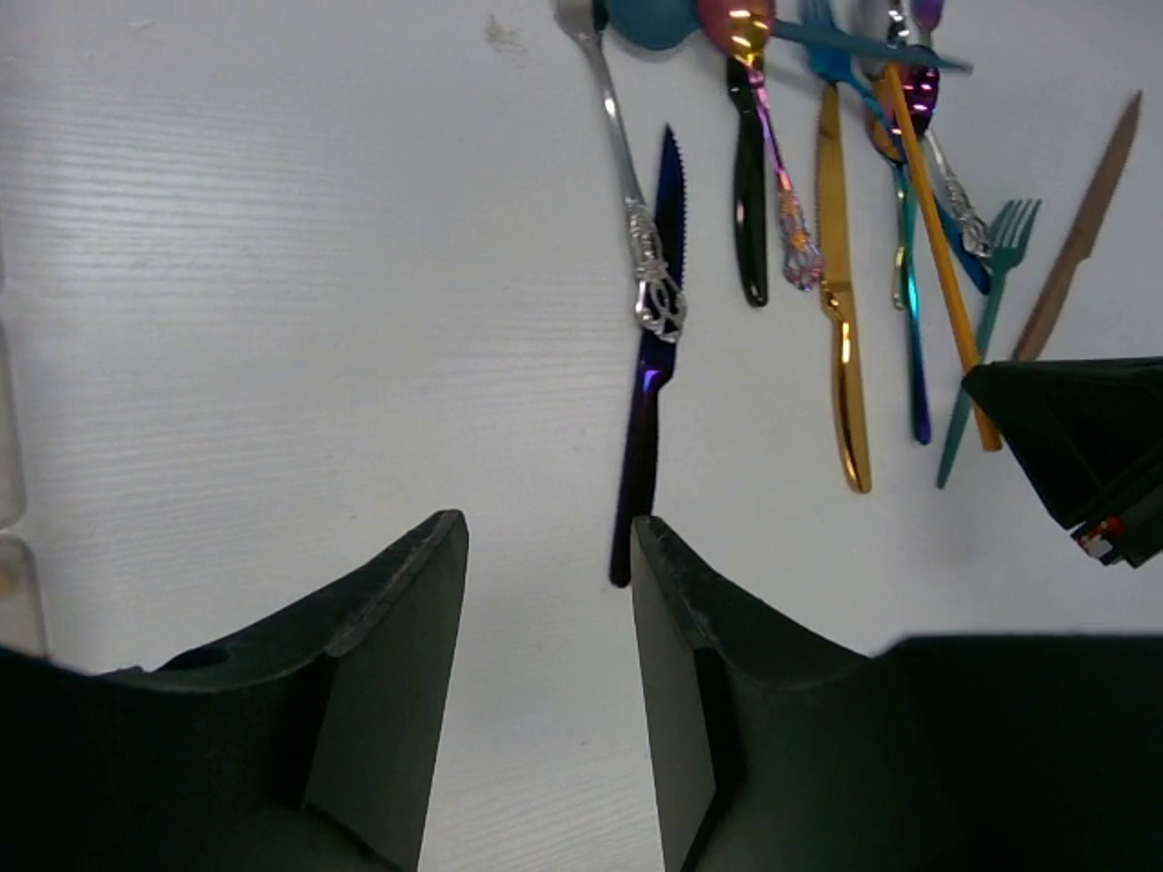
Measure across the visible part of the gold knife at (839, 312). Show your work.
Physical size: about 19.9 cm
Endpoints: (822, 103), (855, 488)
Size in the image = sqrt((855 - 822)^2 + (488 - 103)^2) = 386 px
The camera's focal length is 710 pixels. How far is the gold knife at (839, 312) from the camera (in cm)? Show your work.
Depth = focal length * physical size / size in the image = 710 * 19.9 / 386 = 36.6 cm
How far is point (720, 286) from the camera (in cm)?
34.3
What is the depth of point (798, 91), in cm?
35.2
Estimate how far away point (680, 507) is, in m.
0.342
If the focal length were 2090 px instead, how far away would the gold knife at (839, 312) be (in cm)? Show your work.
Depth = focal length * physical size / size in the image = 2090 * 19.9 / 386 = 107.7 cm
